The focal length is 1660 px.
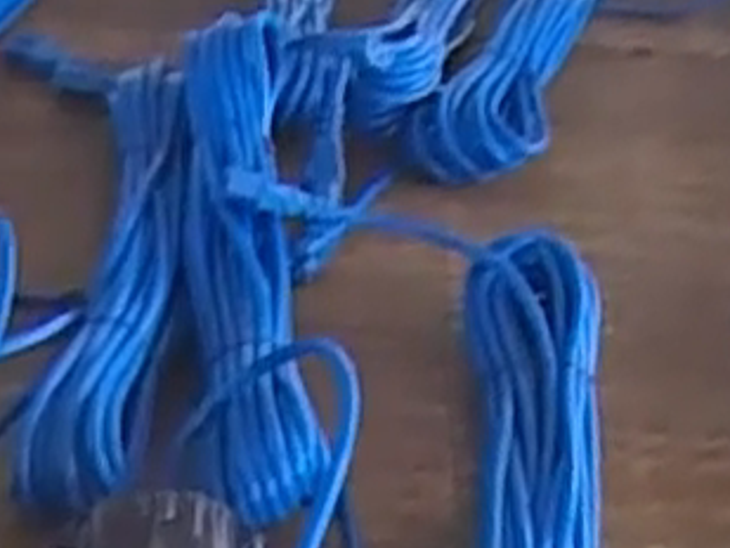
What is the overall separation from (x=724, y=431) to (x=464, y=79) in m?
0.284

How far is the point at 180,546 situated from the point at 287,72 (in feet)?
1.250

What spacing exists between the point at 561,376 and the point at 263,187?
0.186m

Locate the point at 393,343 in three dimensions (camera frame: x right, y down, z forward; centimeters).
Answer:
(1.5, 3.8, 90.2)

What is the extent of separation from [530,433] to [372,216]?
0.651 ft

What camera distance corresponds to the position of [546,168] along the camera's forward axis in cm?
100.5

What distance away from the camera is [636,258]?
971 millimetres

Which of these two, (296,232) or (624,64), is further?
(624,64)

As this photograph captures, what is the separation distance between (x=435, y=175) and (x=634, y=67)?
0.191 meters

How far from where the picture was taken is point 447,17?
42.76 inches

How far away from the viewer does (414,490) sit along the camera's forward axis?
0.817m

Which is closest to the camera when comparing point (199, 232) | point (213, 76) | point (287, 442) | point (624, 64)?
point (287, 442)

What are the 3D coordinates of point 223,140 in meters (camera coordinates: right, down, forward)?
(-0.077, -0.073, 0.902)

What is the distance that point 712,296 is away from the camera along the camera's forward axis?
0.941m

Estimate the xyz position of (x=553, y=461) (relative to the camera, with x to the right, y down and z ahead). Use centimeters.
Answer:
(8.7, 8.6, 76.5)

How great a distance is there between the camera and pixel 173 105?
3.144 ft

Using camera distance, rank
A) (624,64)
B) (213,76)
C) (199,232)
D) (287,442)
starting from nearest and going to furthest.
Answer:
(287,442) → (199,232) → (213,76) → (624,64)

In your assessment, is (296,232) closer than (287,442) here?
No

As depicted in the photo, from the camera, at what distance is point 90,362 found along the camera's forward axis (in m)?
0.789

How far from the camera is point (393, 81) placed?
97.8 centimetres

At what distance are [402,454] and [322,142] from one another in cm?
21.6

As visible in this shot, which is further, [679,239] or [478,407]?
[679,239]

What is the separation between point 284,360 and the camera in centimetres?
76.0
